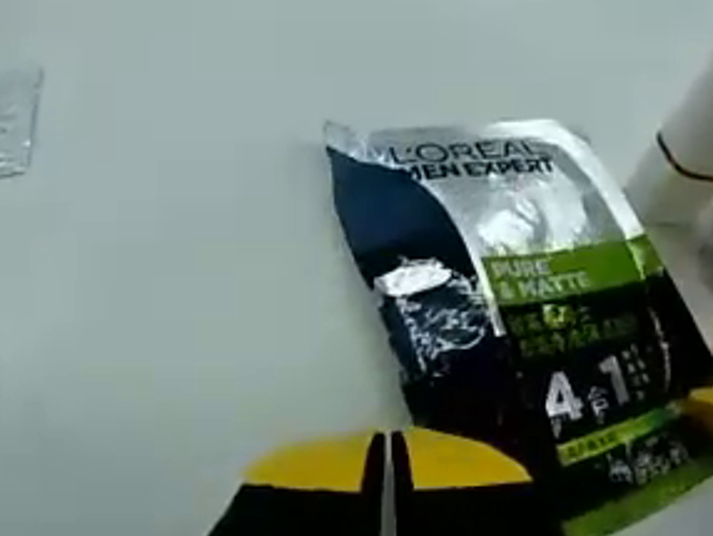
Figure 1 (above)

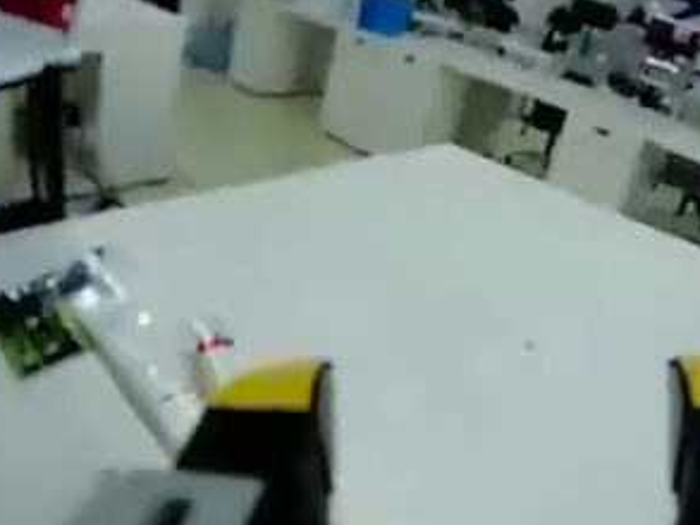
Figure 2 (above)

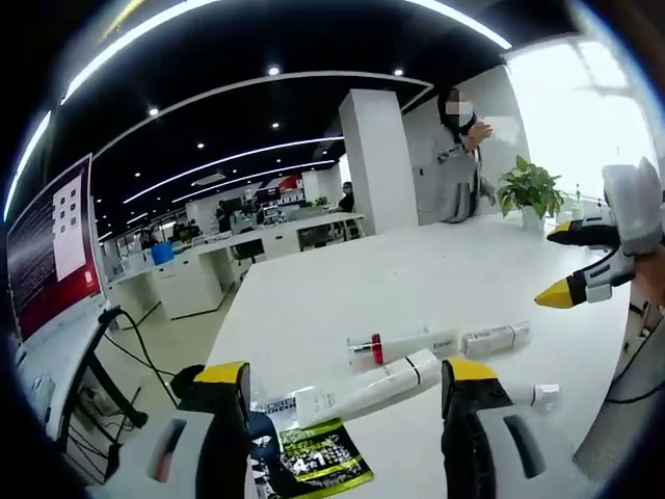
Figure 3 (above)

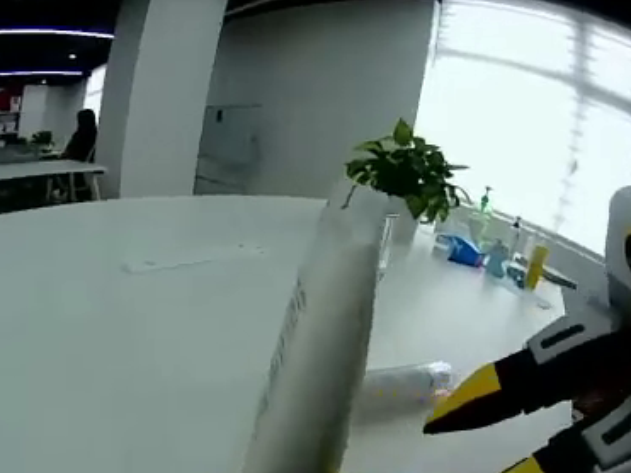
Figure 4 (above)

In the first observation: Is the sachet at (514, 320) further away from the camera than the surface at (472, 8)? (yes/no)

no

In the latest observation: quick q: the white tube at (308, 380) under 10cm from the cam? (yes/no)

yes

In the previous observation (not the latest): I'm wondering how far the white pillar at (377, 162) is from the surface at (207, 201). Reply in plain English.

The 3D distance between the surface at (207, 201) and the white pillar at (377, 162) comes to 452.8cm.

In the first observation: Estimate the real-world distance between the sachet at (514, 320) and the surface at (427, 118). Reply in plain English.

A string stretched from the sachet at (514, 320) to the surface at (427, 118) would measure 9.5cm.

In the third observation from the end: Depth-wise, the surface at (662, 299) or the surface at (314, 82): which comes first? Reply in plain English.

Between the surface at (662, 299) and the surface at (314, 82), the one that comes first in depth is the surface at (662, 299).

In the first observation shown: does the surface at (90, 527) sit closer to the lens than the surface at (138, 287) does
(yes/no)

yes

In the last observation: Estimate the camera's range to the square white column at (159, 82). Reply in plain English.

Looking through the camera, the square white column at (159, 82) is about 236.3cm away.

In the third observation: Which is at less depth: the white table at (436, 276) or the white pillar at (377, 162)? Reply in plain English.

From the camera's viewpoint, the closer of the white table at (436, 276) and the white pillar at (377, 162) is the white table.

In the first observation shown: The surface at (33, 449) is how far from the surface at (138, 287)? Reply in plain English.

Measured in 3D, the distance from the surface at (138, 287) to the surface at (33, 449) is 5.9cm.

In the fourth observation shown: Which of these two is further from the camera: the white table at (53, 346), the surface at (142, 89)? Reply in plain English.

Between the white table at (53, 346) and the surface at (142, 89), the one lying at greater depth is the surface at (142, 89).

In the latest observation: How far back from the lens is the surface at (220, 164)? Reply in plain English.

The surface at (220, 164) appears at a camera distance of 345.7cm.

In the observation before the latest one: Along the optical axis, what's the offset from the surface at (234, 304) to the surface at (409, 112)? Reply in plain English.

Depth-wise, the surface at (409, 112) exceeds the surface at (234, 304) by 252.3cm.

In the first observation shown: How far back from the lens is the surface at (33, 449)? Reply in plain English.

Seen from the camera, the surface at (33, 449) lies at a depth of 11.8cm.

